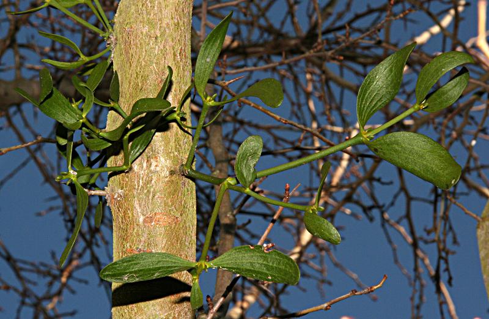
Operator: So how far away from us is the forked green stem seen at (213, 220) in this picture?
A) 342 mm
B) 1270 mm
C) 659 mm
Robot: A
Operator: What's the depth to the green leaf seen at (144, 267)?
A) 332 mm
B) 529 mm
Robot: A
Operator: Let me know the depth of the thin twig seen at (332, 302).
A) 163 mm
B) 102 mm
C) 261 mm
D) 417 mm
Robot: D
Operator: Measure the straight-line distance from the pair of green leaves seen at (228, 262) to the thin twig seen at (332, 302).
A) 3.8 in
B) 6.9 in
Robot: A
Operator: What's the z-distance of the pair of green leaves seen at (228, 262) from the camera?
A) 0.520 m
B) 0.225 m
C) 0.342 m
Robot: C
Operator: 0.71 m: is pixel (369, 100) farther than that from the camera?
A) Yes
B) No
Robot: B
